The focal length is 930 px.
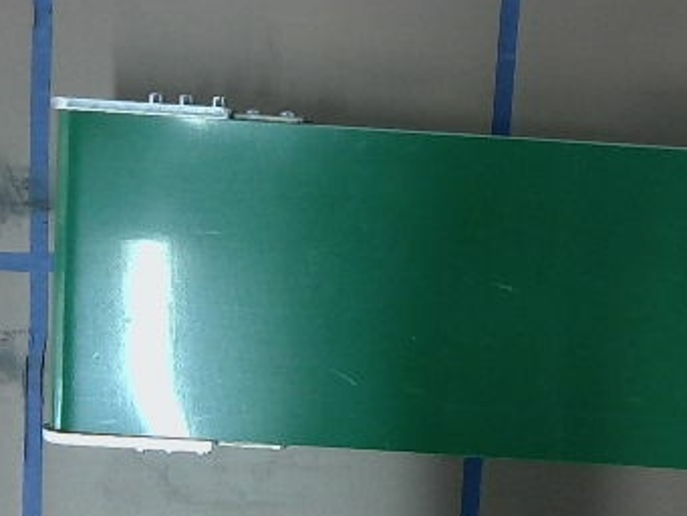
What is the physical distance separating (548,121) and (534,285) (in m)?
0.10

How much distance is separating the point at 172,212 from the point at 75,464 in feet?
0.57

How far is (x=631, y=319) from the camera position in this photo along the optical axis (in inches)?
16.94

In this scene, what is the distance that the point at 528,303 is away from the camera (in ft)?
1.41

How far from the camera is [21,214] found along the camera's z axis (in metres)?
0.50

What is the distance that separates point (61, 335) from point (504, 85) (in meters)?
0.26

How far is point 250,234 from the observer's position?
0.43 m

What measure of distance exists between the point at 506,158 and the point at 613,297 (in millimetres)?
82

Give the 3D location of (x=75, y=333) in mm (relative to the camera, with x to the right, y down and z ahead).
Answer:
(-125, 35, 436)

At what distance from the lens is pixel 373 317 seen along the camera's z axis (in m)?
0.43

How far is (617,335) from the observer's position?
0.43 meters

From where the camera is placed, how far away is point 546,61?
487 mm

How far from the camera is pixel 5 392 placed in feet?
1.68

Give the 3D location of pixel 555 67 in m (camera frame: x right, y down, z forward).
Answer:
(0.111, -0.100, 0.487)

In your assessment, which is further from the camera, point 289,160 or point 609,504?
point 609,504

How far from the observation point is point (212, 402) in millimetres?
437

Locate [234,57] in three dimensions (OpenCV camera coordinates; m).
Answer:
(-0.057, -0.105, 0.490)

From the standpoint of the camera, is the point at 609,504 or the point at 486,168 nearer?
the point at 486,168

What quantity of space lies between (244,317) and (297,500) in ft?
0.44

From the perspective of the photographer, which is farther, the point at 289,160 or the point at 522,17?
the point at 522,17

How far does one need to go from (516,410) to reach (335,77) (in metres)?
0.20
